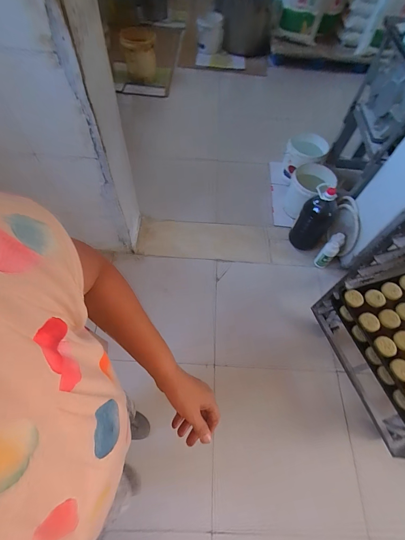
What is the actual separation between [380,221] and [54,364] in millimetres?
1628

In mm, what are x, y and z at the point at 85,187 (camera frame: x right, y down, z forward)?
(-489, -344, 1128)

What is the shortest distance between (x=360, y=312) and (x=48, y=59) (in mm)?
1327

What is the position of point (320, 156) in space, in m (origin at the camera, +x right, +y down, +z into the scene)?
(0.787, -0.763, 1.808)

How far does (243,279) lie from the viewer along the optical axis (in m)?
1.59

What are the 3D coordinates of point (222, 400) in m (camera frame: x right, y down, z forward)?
(0.100, 0.642, 1.325)

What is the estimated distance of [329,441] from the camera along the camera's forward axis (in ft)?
3.89

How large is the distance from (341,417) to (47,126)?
1635 mm

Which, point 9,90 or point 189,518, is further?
point 189,518

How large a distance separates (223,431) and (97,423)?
121.0 cm

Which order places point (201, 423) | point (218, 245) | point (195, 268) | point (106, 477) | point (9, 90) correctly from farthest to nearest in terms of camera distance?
point (218, 245)
point (195, 268)
point (9, 90)
point (201, 423)
point (106, 477)

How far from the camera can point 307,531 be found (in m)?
1.05

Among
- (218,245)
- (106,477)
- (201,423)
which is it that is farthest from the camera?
(218,245)

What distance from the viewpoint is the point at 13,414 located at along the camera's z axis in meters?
0.17

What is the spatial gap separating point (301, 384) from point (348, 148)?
5.361 feet

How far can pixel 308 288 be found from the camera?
1.52 metres

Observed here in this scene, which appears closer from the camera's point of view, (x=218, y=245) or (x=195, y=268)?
(x=195, y=268)

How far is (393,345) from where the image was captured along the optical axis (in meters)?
1.01

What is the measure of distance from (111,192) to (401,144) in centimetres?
133.4

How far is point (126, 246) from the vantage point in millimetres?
1491

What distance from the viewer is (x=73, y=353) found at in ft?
0.77

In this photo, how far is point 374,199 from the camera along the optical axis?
56.65 inches

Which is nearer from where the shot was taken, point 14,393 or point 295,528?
point 14,393
